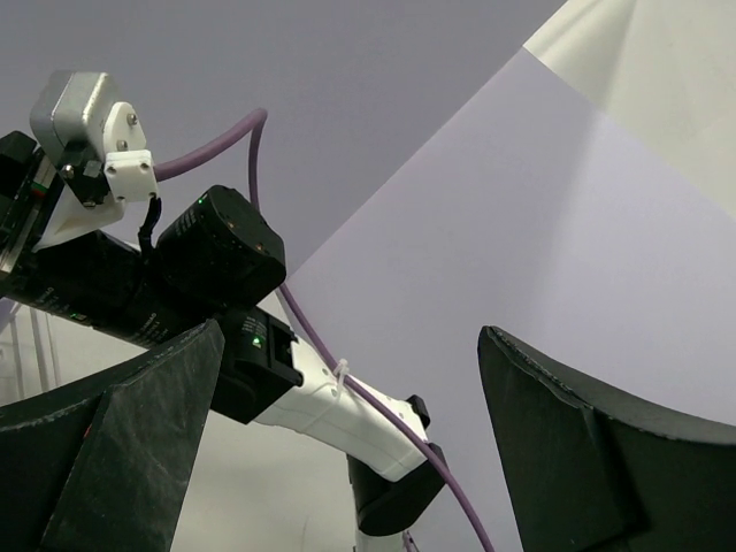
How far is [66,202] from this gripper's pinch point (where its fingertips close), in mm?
166

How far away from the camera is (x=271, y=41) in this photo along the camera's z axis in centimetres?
75.3

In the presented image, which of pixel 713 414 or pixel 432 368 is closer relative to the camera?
pixel 713 414

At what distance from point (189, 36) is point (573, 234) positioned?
0.785m

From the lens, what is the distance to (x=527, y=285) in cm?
94.0

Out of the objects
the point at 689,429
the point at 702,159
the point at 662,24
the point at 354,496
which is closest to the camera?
the point at 689,429

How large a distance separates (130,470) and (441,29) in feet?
3.273

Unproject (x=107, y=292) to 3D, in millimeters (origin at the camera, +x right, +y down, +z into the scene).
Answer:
(-151, 8, 261)

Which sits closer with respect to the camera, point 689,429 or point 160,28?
point 689,429

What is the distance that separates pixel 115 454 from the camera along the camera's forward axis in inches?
3.49

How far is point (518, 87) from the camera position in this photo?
1049mm

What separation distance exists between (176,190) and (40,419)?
89.2cm

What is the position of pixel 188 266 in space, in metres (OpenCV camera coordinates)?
(-0.107, -0.008, 0.269)

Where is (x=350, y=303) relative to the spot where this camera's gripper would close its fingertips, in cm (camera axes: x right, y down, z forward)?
(-3.6, 4.4, 101.7)

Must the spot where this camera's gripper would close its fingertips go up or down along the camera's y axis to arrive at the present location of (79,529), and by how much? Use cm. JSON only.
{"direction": "down", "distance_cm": 2.6}

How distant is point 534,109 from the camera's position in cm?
101.8

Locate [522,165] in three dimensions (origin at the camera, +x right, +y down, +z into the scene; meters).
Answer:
(0.350, -0.255, 1.004)

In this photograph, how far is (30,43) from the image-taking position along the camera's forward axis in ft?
1.967

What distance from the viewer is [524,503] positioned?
0.106m

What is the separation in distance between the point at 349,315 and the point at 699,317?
0.733m

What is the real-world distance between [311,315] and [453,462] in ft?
1.716

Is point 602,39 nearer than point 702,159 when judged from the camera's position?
No

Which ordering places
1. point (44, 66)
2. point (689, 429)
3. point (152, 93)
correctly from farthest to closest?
point (152, 93), point (44, 66), point (689, 429)

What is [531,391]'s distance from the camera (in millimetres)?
100

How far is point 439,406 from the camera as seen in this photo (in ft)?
3.211

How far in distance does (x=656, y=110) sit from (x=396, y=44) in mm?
559

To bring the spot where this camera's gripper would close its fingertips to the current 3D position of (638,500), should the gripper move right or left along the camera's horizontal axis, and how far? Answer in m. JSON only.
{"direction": "right", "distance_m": 0.043}
